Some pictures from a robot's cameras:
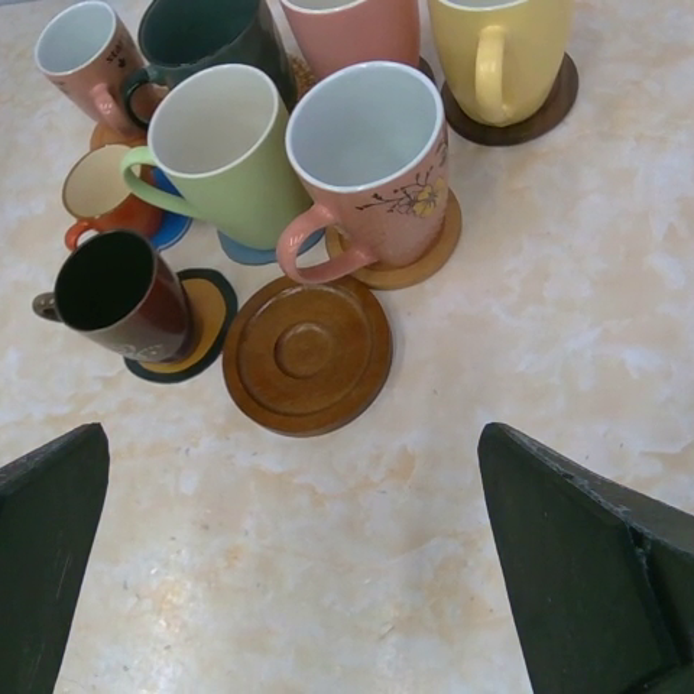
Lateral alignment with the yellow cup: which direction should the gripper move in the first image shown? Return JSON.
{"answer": "right"}
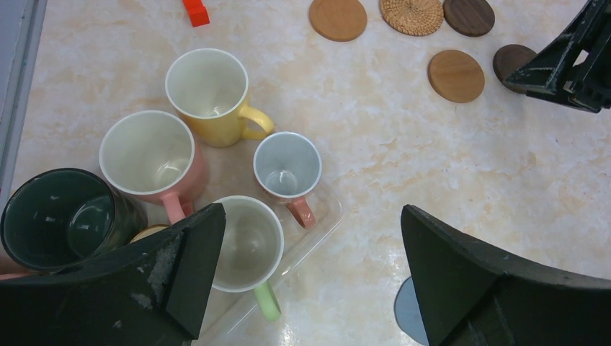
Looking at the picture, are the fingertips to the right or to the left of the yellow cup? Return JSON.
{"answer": "right"}
